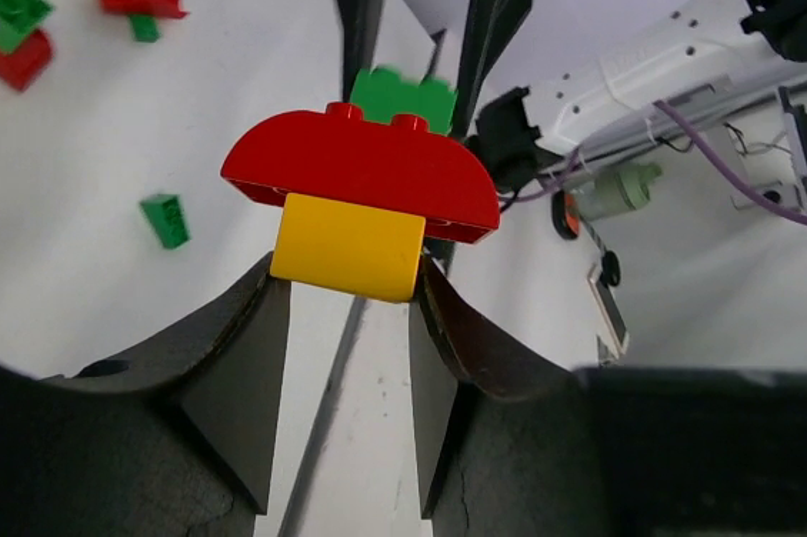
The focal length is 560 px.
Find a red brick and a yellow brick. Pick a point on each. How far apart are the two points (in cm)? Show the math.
Red brick: at (363, 173), depth ≈ 12.2 cm
Yellow brick: at (344, 249), depth ≈ 12.0 cm
Offset in the image plane ≈ 1.7 cm
Depth offset = 12.2 − 12.0 = 0.2 cm
Distance = √(offset in the image plane² + depth offset²) = √(1.7² + 0.2²) = 1.7 cm
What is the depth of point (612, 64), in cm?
47.4
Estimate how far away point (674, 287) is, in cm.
120.0
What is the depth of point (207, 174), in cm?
39.9
